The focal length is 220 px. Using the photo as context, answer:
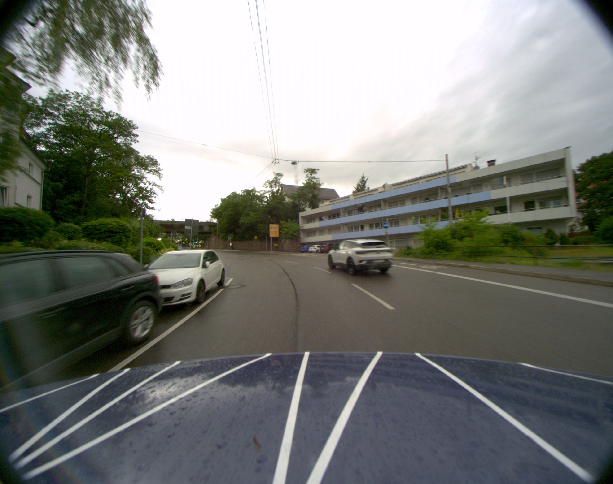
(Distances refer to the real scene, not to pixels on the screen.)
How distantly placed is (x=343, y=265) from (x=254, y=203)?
43.3 meters

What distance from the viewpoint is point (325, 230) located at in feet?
140

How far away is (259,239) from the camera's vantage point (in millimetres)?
49700

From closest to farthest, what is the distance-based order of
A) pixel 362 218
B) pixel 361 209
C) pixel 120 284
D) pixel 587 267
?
pixel 120 284, pixel 587 267, pixel 362 218, pixel 361 209

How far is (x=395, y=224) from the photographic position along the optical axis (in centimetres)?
3305

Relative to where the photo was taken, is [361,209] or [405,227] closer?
[405,227]

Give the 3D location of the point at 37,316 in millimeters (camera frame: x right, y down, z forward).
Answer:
(-2758, 738, 2199)

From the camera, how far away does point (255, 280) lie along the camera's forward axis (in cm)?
1013

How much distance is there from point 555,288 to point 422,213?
25995 millimetres

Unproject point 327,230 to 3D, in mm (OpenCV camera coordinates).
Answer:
(3925, -2753, 42168)

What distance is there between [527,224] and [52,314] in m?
33.0

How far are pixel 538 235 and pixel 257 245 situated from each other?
147 ft

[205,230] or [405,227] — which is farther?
[205,230]

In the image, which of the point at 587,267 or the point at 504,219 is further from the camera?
the point at 504,219

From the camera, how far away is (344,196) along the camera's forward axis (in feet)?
140

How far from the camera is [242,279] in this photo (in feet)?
34.1

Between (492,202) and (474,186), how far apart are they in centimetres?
278

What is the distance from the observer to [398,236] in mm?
32229

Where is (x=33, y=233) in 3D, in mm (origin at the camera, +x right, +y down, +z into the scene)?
(-8595, -334, 6745)

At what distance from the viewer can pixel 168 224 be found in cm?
6891

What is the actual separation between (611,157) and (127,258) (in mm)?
49985

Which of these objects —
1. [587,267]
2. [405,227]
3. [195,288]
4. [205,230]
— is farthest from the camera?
[205,230]

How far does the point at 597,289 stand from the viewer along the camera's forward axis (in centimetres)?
581
